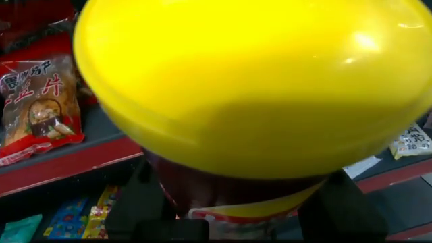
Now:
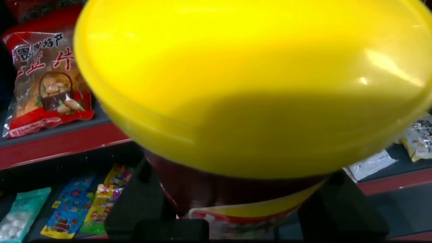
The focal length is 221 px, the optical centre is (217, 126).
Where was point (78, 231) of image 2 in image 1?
out of view
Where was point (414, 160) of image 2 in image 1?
[396, 158]
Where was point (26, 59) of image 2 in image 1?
[14, 88]
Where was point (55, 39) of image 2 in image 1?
[43, 66]
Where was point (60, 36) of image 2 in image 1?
[47, 63]
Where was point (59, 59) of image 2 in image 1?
[47, 86]
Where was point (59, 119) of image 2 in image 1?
[50, 145]
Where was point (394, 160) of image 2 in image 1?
[378, 160]
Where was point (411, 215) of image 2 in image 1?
[402, 212]
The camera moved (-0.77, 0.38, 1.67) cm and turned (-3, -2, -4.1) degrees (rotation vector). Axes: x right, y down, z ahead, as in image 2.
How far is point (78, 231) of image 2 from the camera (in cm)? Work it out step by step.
Same point in image 1: out of view, so can't triangulate
Depth ≈ 69.5 cm
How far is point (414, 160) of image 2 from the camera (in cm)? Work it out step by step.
Same point in image 1: (396, 158)
Lens distortion: small
With the camera's turn undone = (396, 158) rotated by (3, 2, 4.1) degrees = (405, 160)
Shift in x = 405 - 414 = -9 px, too small to triangulate
Depth ≈ 66.1 cm
